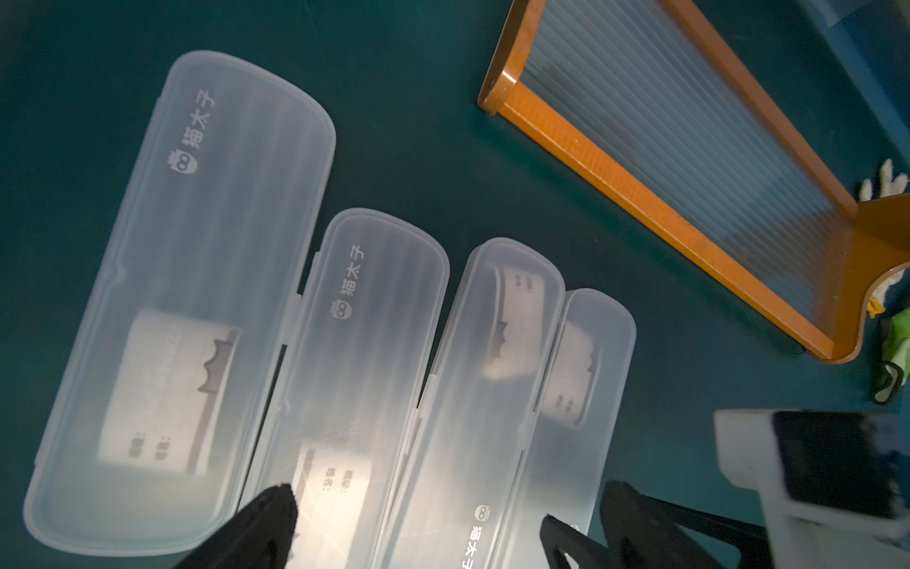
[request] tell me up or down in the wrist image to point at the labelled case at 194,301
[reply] Should be up.
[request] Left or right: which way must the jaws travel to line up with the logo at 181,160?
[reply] Looks like left.
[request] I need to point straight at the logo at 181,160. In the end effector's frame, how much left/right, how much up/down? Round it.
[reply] Go 12 centimetres to the left and 8 centimetres up.
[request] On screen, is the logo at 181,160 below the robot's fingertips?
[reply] No.
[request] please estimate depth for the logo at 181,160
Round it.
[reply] Looks like 14 centimetres.
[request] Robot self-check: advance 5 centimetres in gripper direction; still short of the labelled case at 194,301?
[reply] Yes.
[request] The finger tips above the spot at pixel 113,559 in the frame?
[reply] Yes.
